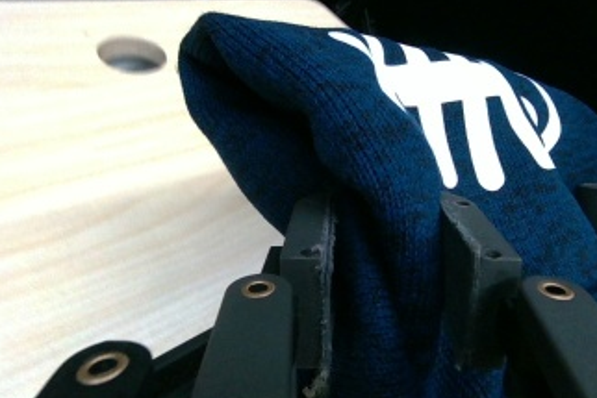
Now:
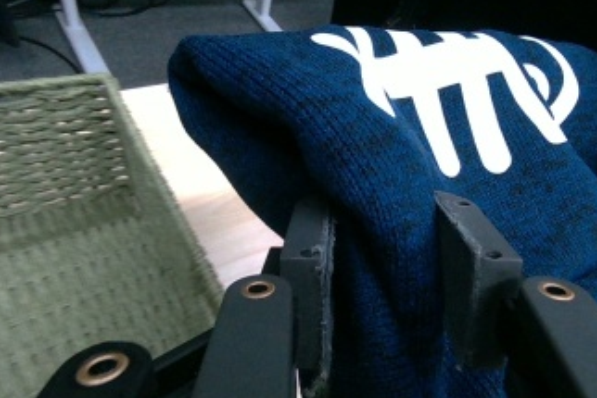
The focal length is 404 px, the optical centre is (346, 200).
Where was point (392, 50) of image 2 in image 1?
moved
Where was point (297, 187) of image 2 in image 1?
moved
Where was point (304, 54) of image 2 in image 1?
moved
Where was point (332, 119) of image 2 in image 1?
moved
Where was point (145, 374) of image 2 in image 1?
on the gripper
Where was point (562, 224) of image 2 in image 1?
moved
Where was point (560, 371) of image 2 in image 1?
on the gripper
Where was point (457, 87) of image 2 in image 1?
moved
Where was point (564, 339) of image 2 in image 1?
on the gripper
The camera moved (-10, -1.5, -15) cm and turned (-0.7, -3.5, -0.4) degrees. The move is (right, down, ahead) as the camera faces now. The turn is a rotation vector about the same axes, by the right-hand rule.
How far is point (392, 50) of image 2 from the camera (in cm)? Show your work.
Match in image 1: it moved, so can't triangulate
Estimated depth ≈ 13.9 cm
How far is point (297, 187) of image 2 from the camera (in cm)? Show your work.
Match in image 1: it moved, so can't triangulate
Estimated depth ≈ 11.3 cm
